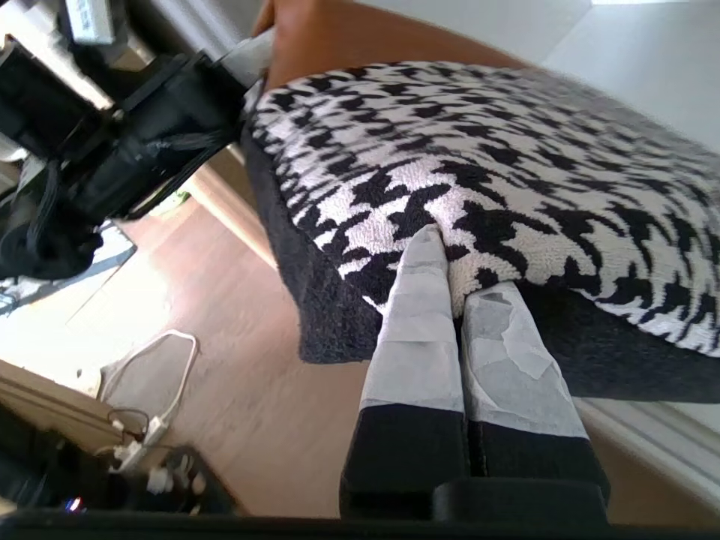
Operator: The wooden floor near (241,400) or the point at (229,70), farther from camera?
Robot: the wooden floor near (241,400)
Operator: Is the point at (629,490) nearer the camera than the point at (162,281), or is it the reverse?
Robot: the point at (629,490)
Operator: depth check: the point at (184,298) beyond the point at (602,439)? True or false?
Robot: true
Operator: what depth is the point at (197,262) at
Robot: approximately 212 centimetres
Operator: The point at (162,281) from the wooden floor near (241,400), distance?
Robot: approximately 91 centimetres
